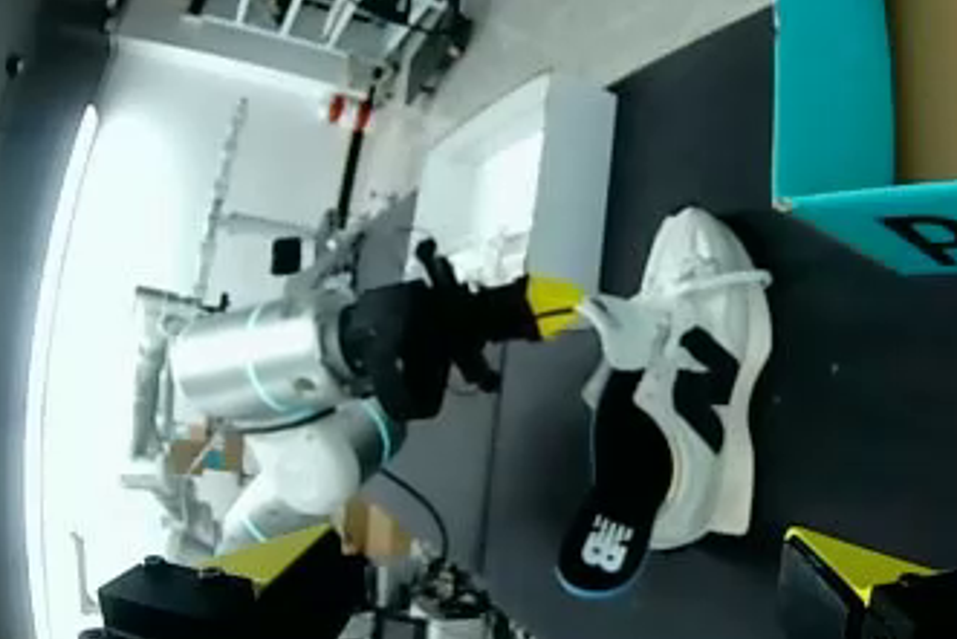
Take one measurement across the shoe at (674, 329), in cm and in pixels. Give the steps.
Real span ~ 27.3 cm
Endpoints: (659, 547), (683, 212)
Span in pixels = sqrt((683 - 659)**2 + (547 - 212)**2) = 336 px
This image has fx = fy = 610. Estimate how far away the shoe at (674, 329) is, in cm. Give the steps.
Depth = focal length * real span / span in pixels = 610 * 27.3 / 336 = 49.6 cm
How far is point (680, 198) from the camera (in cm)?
60.6
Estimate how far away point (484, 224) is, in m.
0.954
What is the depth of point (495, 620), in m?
2.036
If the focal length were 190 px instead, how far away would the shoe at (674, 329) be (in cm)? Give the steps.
Depth = focal length * real span / span in pixels = 190 * 27.3 / 336 = 15.4 cm
